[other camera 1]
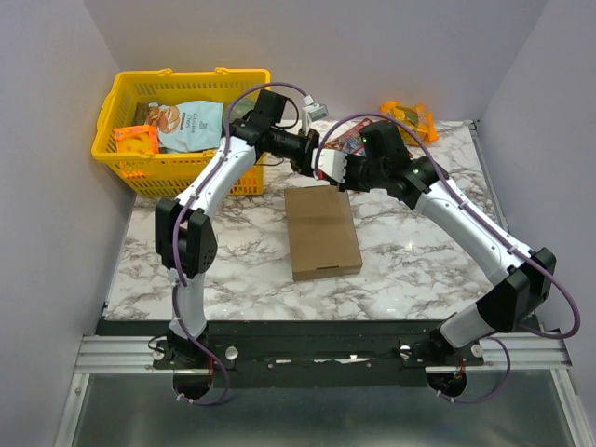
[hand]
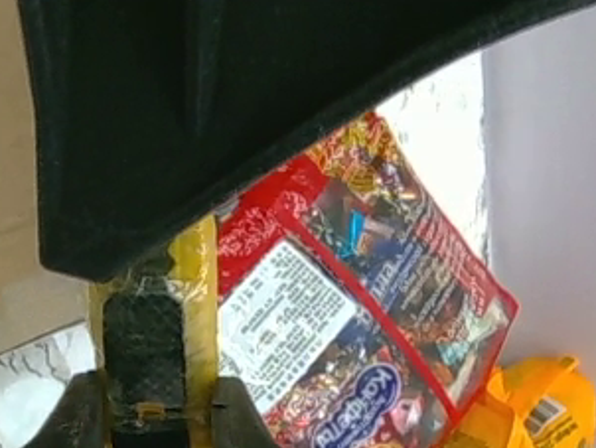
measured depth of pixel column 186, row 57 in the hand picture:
0.098 m
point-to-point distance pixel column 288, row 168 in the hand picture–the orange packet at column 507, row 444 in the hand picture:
0.238 m
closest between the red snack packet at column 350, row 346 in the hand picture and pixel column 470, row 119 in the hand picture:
the red snack packet at column 350, row 346 in the hand picture
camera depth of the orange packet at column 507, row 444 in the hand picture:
0.517 m
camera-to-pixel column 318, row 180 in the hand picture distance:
0.451 m
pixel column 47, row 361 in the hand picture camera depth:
0.380 m
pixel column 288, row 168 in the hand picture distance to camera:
0.443 m
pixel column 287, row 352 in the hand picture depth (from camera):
0.437 m
